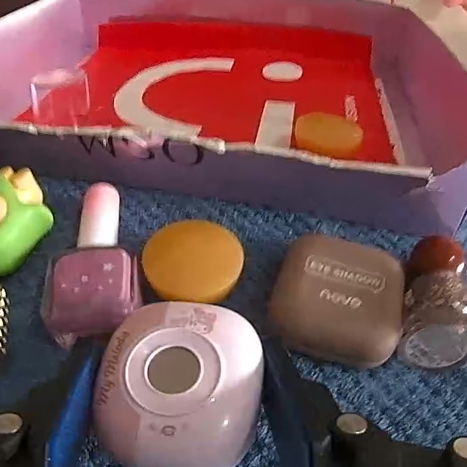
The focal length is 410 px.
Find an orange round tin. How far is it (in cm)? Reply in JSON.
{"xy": [193, 261], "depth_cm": 14.7}
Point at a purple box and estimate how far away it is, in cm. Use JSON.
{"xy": [452, 75], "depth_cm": 17.3}
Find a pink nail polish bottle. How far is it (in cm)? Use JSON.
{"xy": [90, 288], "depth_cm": 13.9}
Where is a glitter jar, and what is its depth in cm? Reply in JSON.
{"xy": [440, 308], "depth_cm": 11.4}
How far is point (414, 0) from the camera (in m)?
0.989
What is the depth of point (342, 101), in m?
0.262
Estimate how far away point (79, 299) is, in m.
0.136
